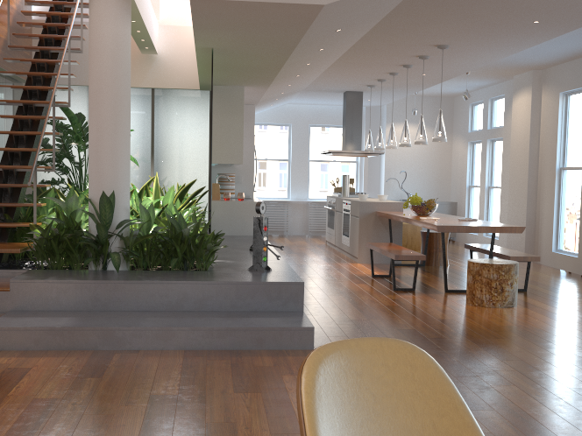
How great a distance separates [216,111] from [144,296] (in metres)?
4.68

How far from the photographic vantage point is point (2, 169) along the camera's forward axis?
7.15 m

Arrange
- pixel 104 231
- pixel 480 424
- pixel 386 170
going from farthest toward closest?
pixel 386 170 > pixel 104 231 > pixel 480 424

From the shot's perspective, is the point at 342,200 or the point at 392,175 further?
the point at 392,175

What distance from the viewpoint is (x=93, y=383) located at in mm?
4192

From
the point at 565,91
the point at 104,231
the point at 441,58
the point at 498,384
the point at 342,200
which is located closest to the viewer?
the point at 498,384

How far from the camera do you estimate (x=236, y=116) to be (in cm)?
988

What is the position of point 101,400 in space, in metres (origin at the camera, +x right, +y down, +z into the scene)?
(-0.95, 0.92, 3.89)

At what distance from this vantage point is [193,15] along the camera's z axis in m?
5.55

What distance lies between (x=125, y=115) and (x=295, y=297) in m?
2.00

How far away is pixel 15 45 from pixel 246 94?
132 inches

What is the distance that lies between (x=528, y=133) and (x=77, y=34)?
6307 mm

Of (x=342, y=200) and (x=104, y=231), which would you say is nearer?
(x=104, y=231)

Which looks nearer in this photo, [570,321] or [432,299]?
[570,321]

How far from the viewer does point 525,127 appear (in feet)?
36.5

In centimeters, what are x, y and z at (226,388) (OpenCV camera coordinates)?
(-35, 92, 416)

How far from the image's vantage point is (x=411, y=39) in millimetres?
7765

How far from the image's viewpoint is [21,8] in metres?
9.55

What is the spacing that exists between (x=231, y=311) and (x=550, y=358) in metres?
2.22

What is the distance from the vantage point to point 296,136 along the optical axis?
15.1 meters

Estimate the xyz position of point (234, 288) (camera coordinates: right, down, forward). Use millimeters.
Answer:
(-412, 514, 5653)

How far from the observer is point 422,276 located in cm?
916

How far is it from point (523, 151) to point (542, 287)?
331 centimetres
